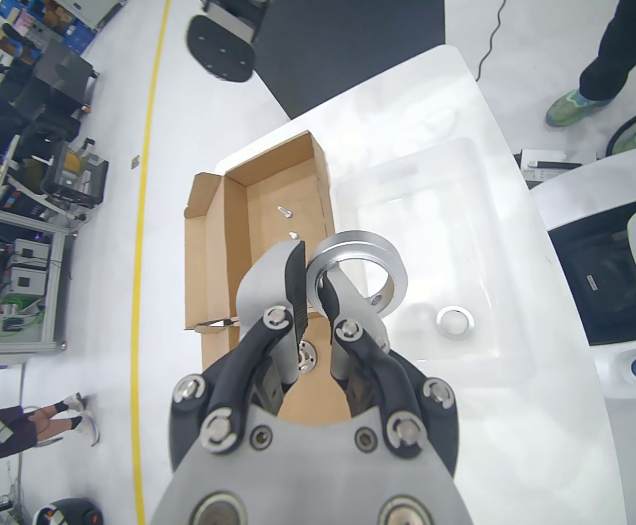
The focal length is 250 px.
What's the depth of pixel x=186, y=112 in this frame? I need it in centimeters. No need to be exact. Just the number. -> 203
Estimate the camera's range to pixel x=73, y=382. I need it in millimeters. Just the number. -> 1938
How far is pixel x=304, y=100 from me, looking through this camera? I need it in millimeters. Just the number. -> 1162
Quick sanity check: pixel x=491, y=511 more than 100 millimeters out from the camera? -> Yes.
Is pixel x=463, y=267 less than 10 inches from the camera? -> No.
